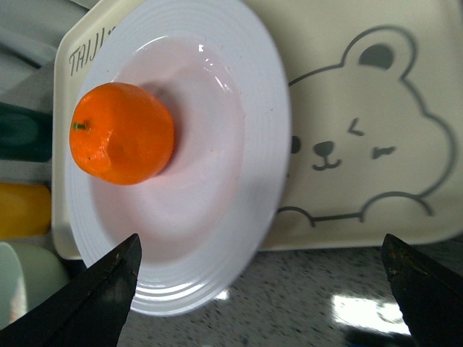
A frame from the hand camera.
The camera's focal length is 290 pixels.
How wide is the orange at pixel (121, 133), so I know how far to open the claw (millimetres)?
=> 66 millimetres
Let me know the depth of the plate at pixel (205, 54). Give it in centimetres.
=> 19.8 centimetres
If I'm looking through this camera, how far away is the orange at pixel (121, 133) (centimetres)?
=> 17.9 centimetres
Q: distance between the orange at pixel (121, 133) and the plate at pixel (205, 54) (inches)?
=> 3.1 inches
